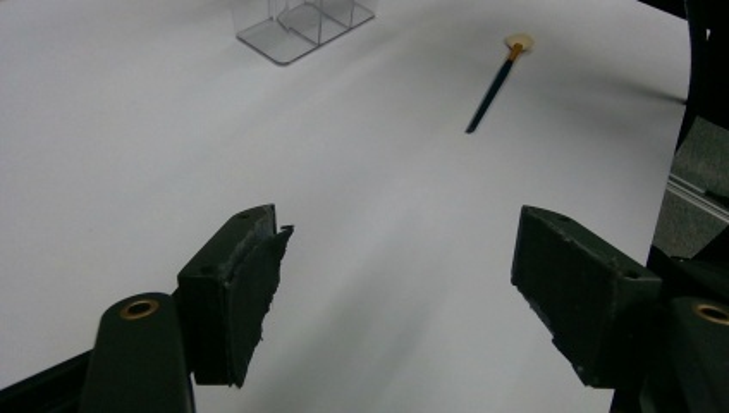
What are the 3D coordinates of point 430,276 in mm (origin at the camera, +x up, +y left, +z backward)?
(-40, -38, -217)

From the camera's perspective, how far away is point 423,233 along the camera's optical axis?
9.13 inches

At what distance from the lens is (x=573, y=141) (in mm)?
300

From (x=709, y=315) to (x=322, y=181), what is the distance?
0.663 ft

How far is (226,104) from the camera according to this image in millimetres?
269

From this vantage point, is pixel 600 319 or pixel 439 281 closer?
pixel 600 319

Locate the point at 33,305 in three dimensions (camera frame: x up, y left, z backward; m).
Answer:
(-0.047, 0.159, -0.177)

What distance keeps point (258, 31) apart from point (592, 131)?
28.8cm

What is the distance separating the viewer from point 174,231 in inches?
8.23

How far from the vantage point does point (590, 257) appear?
7.4 cm

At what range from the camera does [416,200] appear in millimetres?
245

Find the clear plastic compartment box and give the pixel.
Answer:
(296, 23)

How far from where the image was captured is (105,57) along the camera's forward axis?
27.9cm

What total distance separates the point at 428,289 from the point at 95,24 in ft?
1.084

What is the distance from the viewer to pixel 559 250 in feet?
0.273

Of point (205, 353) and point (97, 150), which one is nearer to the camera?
point (205, 353)

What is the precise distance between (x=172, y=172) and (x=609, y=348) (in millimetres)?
235

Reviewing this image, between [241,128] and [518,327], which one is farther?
[241,128]
